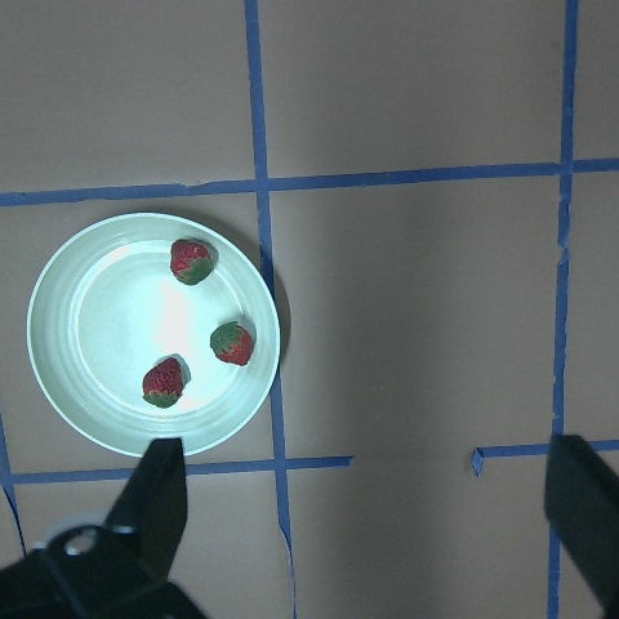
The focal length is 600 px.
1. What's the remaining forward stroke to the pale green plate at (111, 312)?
Approximately 31.8 cm
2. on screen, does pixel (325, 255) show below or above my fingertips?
Above
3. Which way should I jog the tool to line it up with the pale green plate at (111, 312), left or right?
Left
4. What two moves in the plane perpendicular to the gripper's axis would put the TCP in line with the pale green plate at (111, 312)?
18.6 cm left / 3.3 cm down
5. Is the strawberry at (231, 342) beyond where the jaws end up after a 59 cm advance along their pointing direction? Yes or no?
No
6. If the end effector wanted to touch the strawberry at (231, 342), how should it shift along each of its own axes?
8.7 cm left / 5.1 cm down / 29.7 cm forward
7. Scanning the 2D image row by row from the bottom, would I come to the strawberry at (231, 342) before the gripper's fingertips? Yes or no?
No
